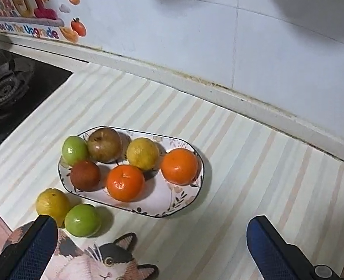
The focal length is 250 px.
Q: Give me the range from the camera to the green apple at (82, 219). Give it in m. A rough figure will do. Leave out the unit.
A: 0.37
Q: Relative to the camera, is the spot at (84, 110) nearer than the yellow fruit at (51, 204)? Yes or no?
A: No
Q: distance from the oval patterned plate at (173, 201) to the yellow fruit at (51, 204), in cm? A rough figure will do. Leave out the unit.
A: 20
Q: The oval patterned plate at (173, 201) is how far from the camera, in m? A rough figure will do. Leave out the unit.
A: 0.42
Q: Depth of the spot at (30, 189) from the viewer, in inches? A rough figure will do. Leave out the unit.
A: 18
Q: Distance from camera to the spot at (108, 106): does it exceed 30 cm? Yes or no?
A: Yes
